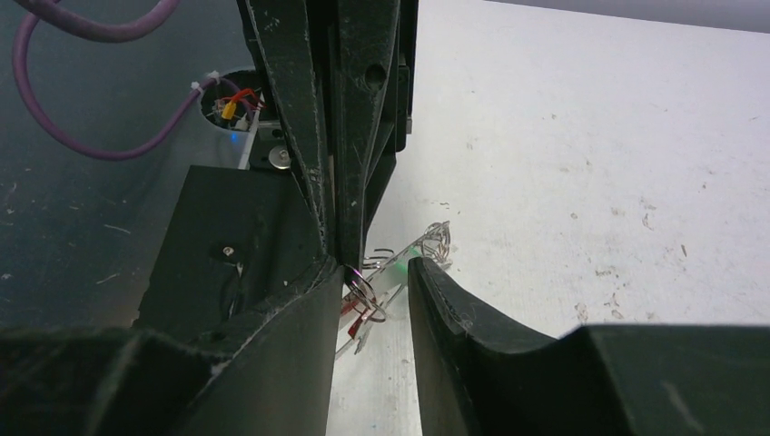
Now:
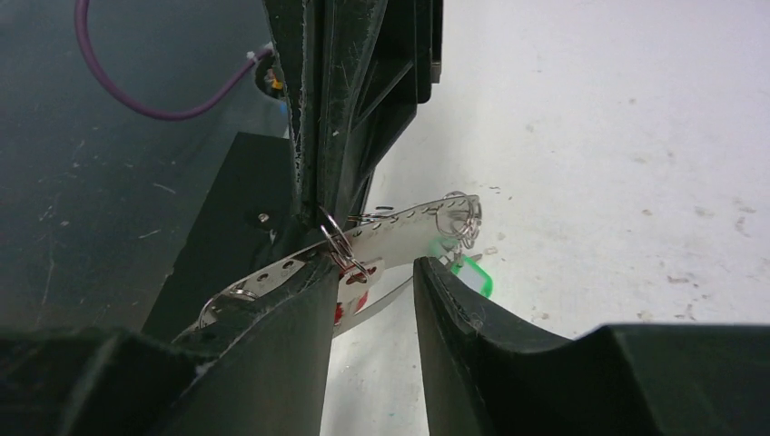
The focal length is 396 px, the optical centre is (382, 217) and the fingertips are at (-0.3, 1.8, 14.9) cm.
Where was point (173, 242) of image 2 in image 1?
[135, 284]
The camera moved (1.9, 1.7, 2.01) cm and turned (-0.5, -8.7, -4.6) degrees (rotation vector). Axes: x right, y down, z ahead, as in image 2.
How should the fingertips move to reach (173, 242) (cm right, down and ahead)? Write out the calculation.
Same point in image 1: (135, 284)
Lens distortion: small
With the camera's turn undone = (135, 284) rotated by (0.5, 8.7, 4.6) degrees = (208, 259)
Parallax in x = 208 − 173 = 35 px
Pixels from centre = 208 − 382 = -174 px
Depth = (focal length × move right − pixels from centre × move ahead) ÷ parallax = (396 × 1.9 − (-174) × 2.01) ÷ 35 = (752.4 − (-349.74)) ÷ 35 = 1102.14 ÷ 35 = 31.5 cm
Right of the camera = (x − centre x) × depth ÷ focal length = (173 − 382) × 31.5 ÷ 396 = -16.6 cm
Down from the camera = (y − centre y) × depth ÷ focal length = (242 − 217) × 31.5 ÷ 396 = 2.0 cm
Offset = (right, down, depth) − fingertips = (-16.6, 2.0, 31.5) − (-0.3, 1.8, 14.9) = (-16.3, 0.2, 16.6) cm
Between the fingers? no
